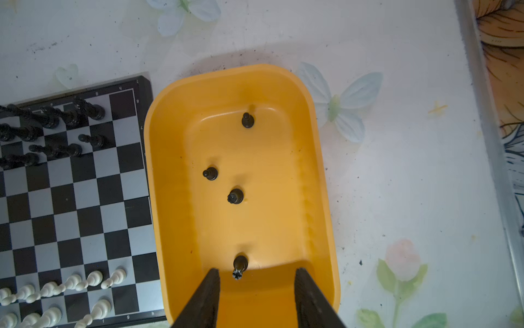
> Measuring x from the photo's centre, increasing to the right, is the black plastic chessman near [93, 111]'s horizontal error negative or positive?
negative
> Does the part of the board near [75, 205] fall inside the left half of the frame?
yes
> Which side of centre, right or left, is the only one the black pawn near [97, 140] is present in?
left
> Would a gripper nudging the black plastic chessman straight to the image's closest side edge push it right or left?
left
